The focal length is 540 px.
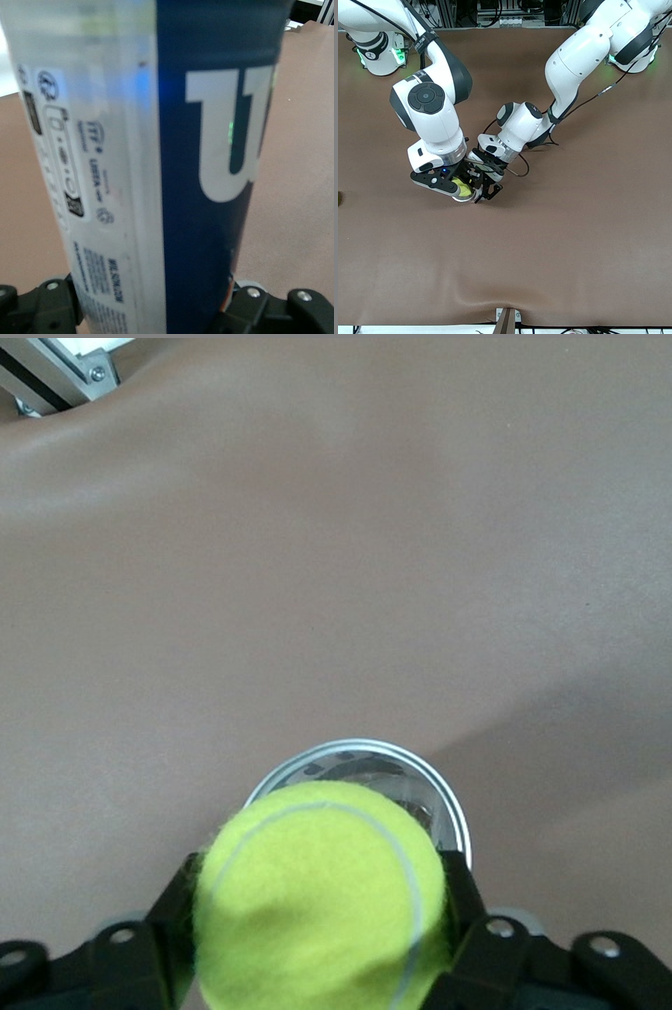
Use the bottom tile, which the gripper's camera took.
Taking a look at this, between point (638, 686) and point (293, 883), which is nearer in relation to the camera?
point (293, 883)

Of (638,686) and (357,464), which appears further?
(357,464)

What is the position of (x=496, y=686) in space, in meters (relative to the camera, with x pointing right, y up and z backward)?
(0.108, -0.008, -0.361)

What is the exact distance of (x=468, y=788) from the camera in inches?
14.16

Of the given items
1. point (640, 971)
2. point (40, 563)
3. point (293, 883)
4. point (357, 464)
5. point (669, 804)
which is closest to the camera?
point (640, 971)

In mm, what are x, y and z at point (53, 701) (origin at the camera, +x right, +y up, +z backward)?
(-208, -20, -408)

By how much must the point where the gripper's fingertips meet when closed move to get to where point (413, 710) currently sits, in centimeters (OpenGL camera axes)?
(5.6, 3.5, -20.5)

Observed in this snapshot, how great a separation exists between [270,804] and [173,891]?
0.033 metres

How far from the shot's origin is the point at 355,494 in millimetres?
384

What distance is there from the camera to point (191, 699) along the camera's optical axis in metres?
0.393

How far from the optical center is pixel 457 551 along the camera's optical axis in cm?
37.0

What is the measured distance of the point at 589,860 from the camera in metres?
0.345

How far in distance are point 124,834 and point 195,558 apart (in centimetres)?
20.5

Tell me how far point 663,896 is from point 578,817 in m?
0.072

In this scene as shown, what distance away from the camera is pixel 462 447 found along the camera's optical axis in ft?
1.226

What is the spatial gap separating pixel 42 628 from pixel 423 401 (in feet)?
1.064

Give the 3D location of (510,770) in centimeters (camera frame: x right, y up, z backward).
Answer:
(11.7, -6.5, -35.6)

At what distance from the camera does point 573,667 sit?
354mm

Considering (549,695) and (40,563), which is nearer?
(549,695)

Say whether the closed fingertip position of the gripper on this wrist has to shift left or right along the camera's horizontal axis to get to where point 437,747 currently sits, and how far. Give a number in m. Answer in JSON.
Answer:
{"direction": "right", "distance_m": 0.072}

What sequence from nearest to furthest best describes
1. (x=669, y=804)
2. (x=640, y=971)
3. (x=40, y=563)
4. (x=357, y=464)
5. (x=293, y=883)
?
(x=640, y=971) < (x=293, y=883) < (x=669, y=804) < (x=357, y=464) < (x=40, y=563)

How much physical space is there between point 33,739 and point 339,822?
36.5 centimetres

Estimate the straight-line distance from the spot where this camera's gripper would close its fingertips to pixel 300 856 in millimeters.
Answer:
51

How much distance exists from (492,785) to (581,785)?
0.058 metres

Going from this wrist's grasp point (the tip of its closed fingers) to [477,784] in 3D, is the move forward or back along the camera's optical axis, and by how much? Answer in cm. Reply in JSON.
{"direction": "forward", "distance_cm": 19.5}

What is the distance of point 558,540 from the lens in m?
0.360

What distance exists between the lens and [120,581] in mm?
405
